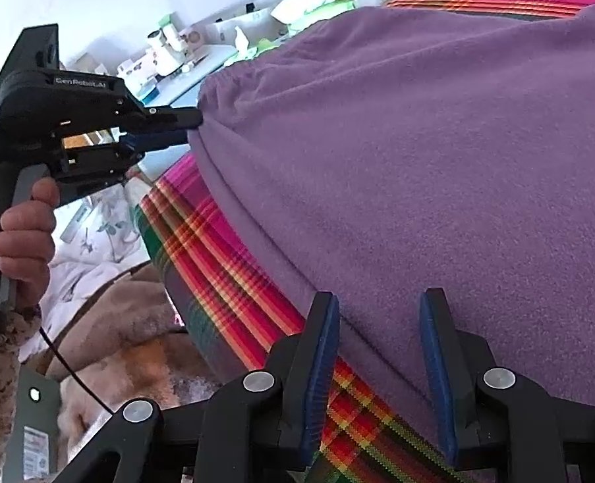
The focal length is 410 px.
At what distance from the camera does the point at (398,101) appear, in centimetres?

It's about 18.7 centimetres away.

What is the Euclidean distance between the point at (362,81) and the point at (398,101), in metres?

Roughly 0.032 metres in a straight line.

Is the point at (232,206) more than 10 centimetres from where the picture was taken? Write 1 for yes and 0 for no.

1

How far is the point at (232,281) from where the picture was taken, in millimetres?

192 millimetres.

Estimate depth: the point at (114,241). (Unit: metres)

0.895 metres.

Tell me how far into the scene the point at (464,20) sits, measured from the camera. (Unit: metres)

It's 0.213 metres away.

